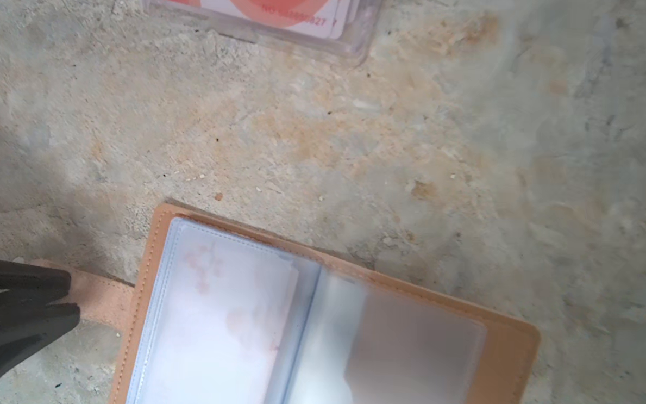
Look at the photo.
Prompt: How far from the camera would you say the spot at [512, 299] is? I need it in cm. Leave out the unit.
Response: 16

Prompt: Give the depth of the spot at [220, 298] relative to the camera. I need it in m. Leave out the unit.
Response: 0.16

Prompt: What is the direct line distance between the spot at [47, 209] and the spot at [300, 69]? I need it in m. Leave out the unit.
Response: 0.14

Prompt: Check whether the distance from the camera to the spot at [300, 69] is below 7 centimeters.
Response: nope

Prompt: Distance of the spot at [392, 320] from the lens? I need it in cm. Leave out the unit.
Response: 15

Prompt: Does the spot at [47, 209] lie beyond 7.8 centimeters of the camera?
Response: yep

